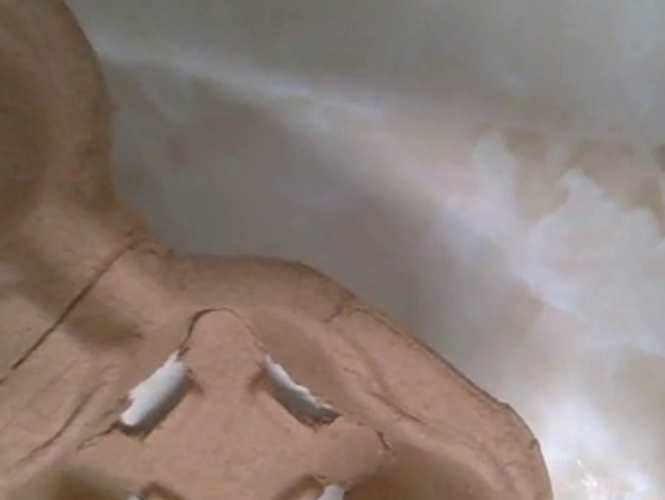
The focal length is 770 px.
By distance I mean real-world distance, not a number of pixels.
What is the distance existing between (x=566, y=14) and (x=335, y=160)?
60 mm

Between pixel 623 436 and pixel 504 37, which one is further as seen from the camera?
pixel 623 436

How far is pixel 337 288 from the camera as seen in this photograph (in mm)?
129

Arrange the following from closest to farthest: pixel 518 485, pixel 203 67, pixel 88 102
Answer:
pixel 88 102
pixel 518 485
pixel 203 67

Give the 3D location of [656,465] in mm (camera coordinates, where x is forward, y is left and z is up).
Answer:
(196, -83, -55)

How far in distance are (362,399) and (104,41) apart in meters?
0.09

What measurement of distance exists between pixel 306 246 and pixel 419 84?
0.141 feet

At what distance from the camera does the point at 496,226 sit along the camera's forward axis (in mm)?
179

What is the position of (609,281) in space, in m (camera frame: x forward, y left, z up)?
(0.185, -0.066, -0.008)

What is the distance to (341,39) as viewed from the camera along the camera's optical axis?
167 mm

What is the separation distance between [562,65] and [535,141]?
0.68 inches

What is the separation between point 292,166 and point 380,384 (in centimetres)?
5.6

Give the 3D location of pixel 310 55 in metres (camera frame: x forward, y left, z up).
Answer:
(0.166, 0.005, 0.041)

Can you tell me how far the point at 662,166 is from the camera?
0.18 metres

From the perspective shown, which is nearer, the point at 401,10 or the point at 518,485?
the point at 518,485

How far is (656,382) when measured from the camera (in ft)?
0.63

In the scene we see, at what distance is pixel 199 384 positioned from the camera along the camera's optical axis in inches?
6.79

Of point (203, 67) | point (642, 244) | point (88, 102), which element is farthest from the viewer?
point (642, 244)

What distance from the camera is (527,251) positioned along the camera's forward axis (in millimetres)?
181

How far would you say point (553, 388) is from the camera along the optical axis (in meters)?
0.19

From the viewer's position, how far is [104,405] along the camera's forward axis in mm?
132

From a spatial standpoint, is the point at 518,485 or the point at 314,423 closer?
the point at 518,485
